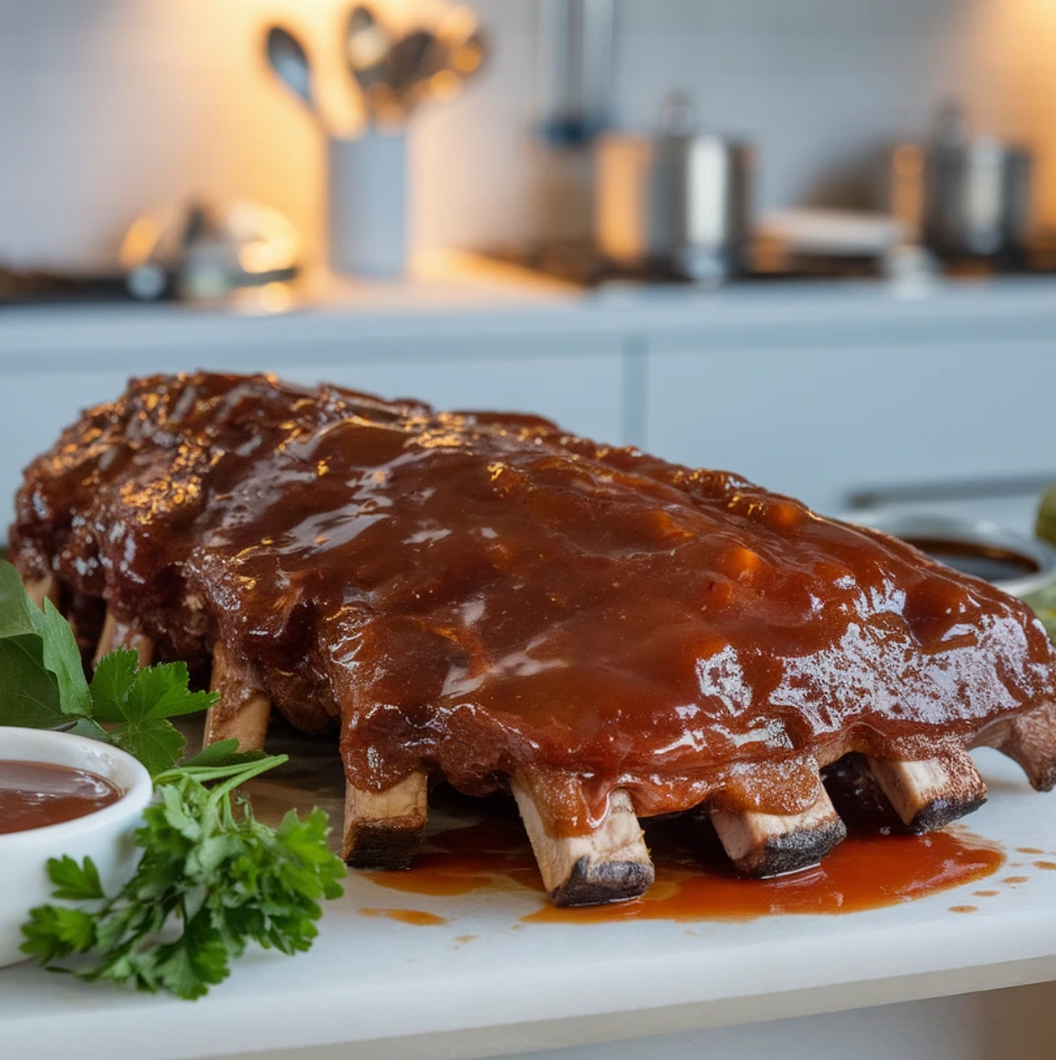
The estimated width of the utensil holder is 8 cm.
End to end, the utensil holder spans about 15 cm.
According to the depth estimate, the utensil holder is 270 cm from the camera.
